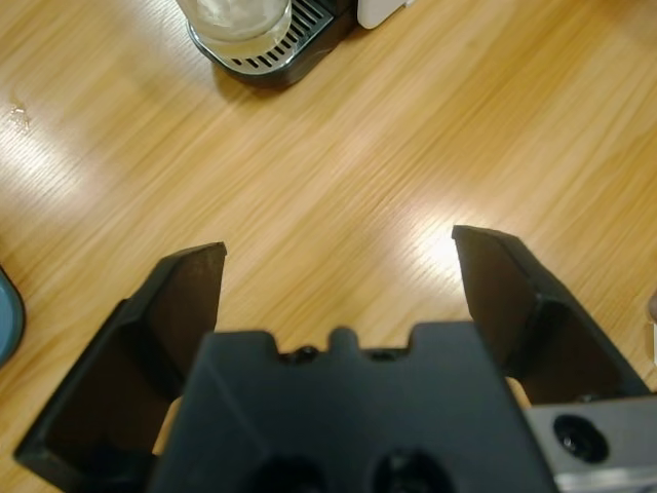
What's the camera depth reading for the spot at (504, 27)? [centimetres] Round it. Format: JSON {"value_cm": 23}
Between the spot at (190, 44) and the spot at (243, 395), which is further from where the shot was taken? Format: JSON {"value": "spot at (190, 44)"}
How far away does the spot at (325, 172) sit from the point where this was shot? [centimetres] Round it. Format: JSON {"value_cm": 21}
Estimate the true distance between the spot at (325, 172) and the spot at (504, 27). [centimetres] Round it. Format: JSON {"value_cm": 18}
